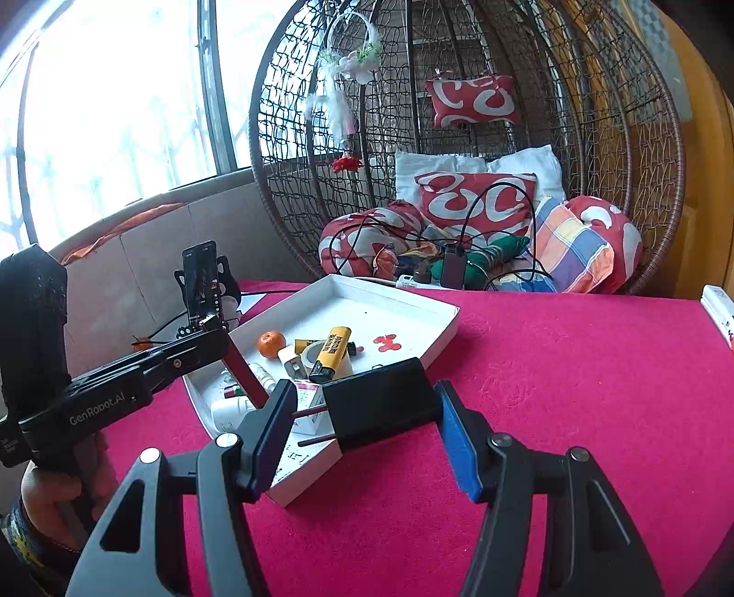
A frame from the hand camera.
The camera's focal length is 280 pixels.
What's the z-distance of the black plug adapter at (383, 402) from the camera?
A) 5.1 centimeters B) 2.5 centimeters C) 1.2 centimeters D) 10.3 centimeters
D
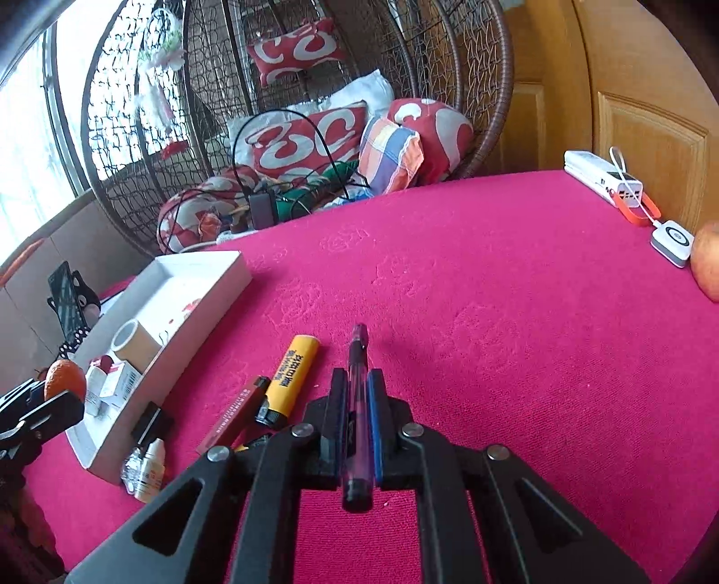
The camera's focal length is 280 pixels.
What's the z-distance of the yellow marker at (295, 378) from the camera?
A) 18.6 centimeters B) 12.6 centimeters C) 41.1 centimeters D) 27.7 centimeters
A
